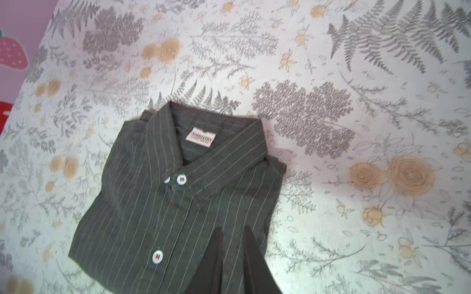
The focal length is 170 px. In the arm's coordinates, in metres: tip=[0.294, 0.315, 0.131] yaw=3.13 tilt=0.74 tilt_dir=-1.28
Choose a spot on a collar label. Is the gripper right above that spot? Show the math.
Collar label: pixel (198, 136)
Spot straight below the gripper: (253, 212)
Error right in the picture ≈ -0.069 m
Error up in the picture ≈ 0.086 m
Picture right, in the arm's axes = (cos(yaw), sin(yaw)) = (cos(3.13), sin(3.13)) = (-1.000, 0.012)
Picture up, in the arm's axes = (-sin(yaw), cos(yaw)) = (-0.012, -1.000)
Move = error right * picture right + error up * picture up = -0.069 * (-1.000, 0.012) + 0.086 * (-0.012, -1.000) = (0.068, -0.087) m
Target = tip + move = (0.294, 0.315) + (0.068, -0.087) = (0.362, 0.228) m
Distance to move = sqrt(0.068^2 + (-0.087)^2) = 0.110 m
Lined up (within 0.02 m)? 0.110 >= 0.02, so no
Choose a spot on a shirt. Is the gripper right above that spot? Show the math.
Shirt: pixel (149, 213)
Spot straight below the gripper: (253, 212)
Error right in the picture ≈ -0.128 m
Error up in the picture ≈ -0.004 m
Picture right, in the arm's axes = (cos(yaw), sin(yaw)) = (cos(3.13), sin(3.13)) = (-1.000, 0.012)
Picture up, in the arm's axes = (-sin(yaw), cos(yaw)) = (-0.012, -1.000)
Move = error right * picture right + error up * picture up = -0.128 * (-1.000, 0.012) + (-0.004) * (-0.012, -1.000) = (0.128, 0.002) m
Target = tip + move = (0.294, 0.315) + (0.128, 0.002) = (0.422, 0.317) m
Distance to move = sqrt(0.128^2 + 0.002^2) = 0.128 m
Lined up (within 0.02 m)? 0.128 >= 0.02, so no
